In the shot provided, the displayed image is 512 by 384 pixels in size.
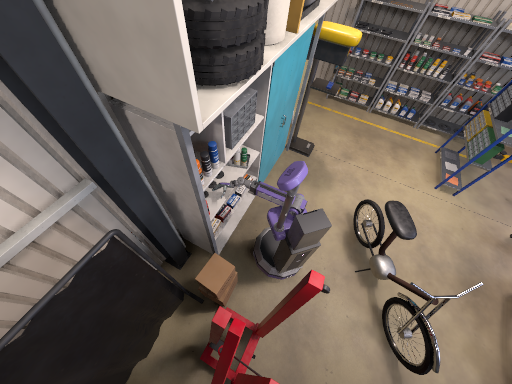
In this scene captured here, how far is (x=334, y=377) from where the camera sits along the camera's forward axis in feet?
6.54

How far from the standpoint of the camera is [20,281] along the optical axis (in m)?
1.11

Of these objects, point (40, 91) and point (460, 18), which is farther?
point (460, 18)

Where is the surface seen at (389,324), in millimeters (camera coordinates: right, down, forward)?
(1433, 1422, 2272)

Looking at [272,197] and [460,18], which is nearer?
[272,197]

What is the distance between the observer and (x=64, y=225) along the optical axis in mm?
1198

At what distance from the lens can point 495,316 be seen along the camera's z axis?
239.0 centimetres

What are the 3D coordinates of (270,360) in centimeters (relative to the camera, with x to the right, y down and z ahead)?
(13.9, 161.7, 203.1)

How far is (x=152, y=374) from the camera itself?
1916 mm

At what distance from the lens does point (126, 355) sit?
5.071 feet

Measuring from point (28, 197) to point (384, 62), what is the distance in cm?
493.1

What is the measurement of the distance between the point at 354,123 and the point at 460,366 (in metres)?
3.75

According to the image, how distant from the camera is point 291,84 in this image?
2.31 meters

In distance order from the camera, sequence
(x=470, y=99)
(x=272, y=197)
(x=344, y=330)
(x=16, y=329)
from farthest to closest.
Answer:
(x=470, y=99) → (x=344, y=330) → (x=272, y=197) → (x=16, y=329)

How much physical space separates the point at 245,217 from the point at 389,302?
1836 mm

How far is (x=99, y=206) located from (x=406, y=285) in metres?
2.57

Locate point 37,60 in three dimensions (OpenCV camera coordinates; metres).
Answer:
(-0.698, -0.420, 0.676)

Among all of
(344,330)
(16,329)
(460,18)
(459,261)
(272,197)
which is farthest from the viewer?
(460,18)

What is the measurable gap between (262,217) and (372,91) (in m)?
3.82

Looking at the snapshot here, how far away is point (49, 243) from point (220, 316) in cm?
103.3

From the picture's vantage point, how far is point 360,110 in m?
4.48

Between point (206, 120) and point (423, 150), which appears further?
point (423, 150)

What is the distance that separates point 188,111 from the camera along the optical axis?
2.498 ft
